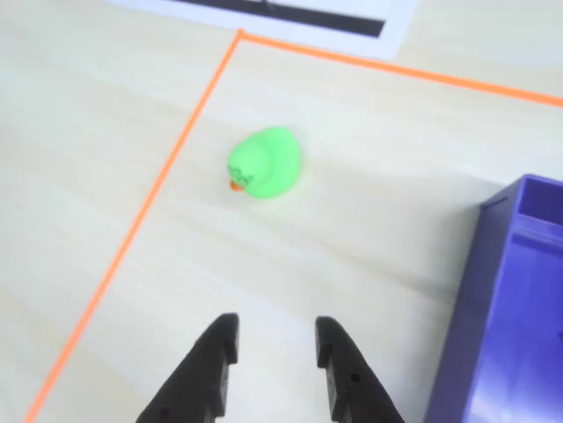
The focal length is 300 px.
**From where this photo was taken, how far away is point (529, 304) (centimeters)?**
17.1 centimetres

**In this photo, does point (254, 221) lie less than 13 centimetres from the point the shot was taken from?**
No

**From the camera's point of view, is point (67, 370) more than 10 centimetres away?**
Yes

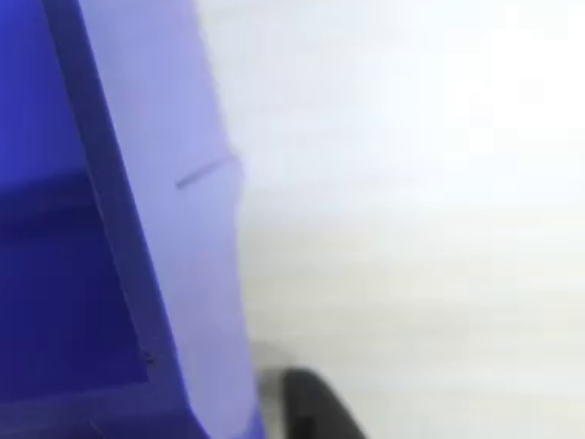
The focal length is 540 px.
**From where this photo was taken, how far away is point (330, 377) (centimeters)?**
9.9 centimetres

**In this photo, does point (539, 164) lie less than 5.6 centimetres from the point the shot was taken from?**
No

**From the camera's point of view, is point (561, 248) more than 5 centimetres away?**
Yes

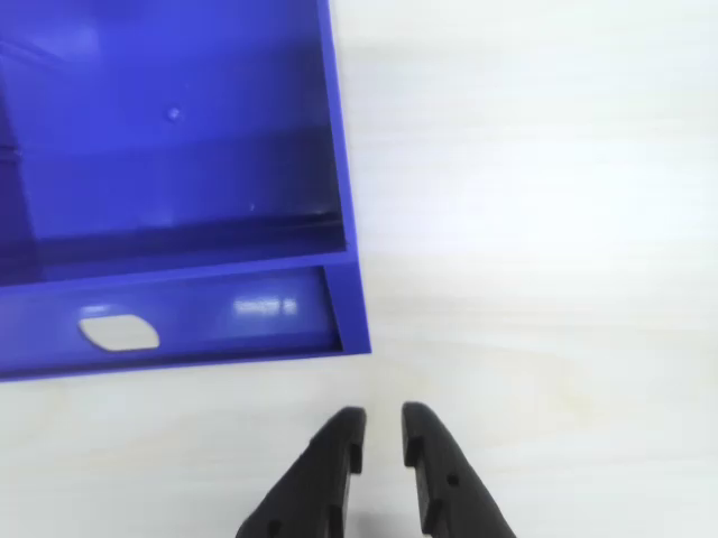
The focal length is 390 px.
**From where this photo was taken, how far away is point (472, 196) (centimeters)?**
12.1 centimetres

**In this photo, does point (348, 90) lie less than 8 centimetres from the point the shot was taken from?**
No

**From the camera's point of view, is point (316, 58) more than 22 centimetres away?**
No

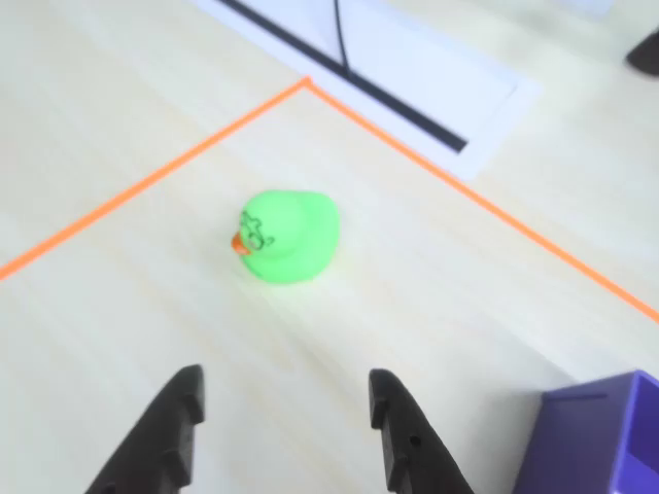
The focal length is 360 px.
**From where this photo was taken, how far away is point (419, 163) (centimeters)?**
25.4 centimetres

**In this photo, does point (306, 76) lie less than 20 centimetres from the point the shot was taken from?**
No

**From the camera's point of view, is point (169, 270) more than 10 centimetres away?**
Yes

